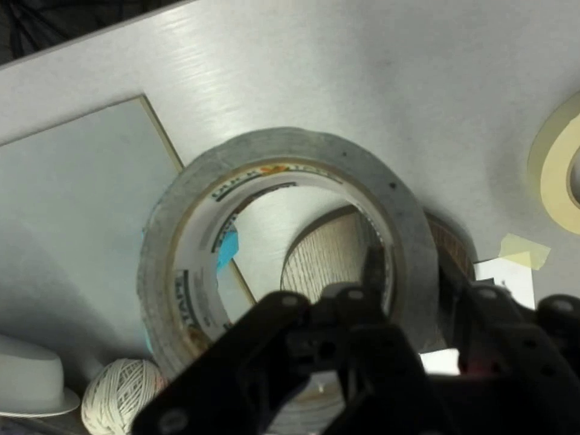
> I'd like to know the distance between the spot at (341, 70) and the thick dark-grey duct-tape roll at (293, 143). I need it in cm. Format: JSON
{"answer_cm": 17.8}
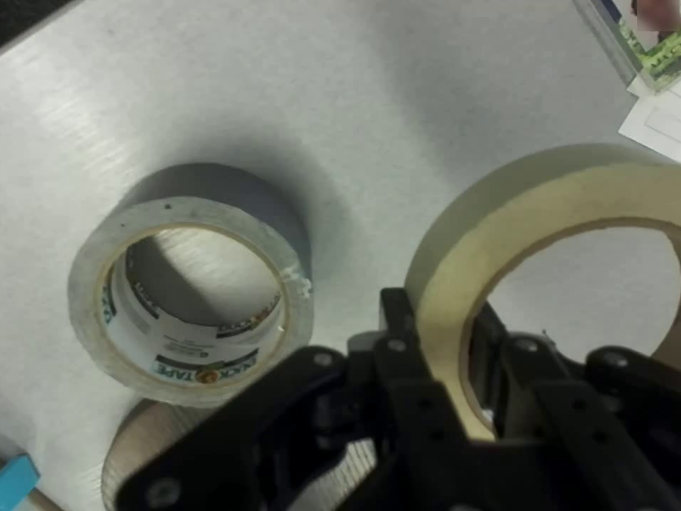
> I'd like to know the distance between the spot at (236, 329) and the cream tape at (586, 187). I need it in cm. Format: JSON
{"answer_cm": 18.9}
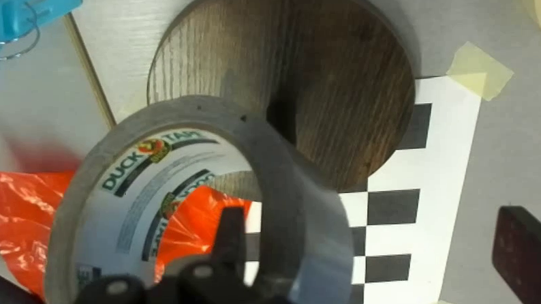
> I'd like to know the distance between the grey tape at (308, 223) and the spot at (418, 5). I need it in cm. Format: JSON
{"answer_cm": 18.8}
